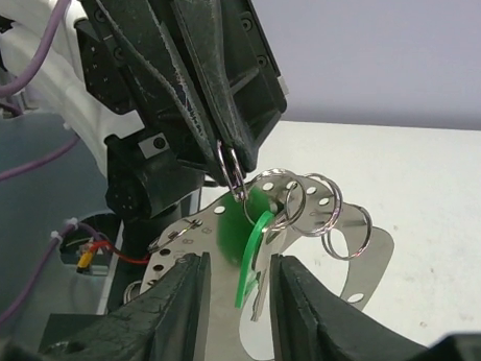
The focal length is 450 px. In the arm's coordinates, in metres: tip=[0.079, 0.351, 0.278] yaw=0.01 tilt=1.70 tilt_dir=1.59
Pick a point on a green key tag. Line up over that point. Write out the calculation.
Green key tag: at (246, 286)
Where the gripper would land: (237, 282)
Offset right in the picture ~ 0.003 m
Offset up in the picture ~ 0.002 m
Picture right, in the arm's axes = (cos(yaw), sin(yaw)) = (cos(0.01), sin(0.01)) = (1.000, 0.010)
Picture up, in the arm's axes = (-sin(yaw), cos(yaw)) = (-0.010, 1.000)
Move = offset right * picture right + offset up * picture up = 0.003 * (1.000, 0.010) + 0.002 * (-0.010, 1.000) = (0.003, 0.002) m
Goal = tip + move = (0.079, 0.351) + (0.003, 0.002) = (0.082, 0.353) m
Length of the move = sqrt(0.003**2 + 0.002**2) = 0.004 m
Lined up to begin with (within 0.02 m)? 0.004 < 0.02, so yes
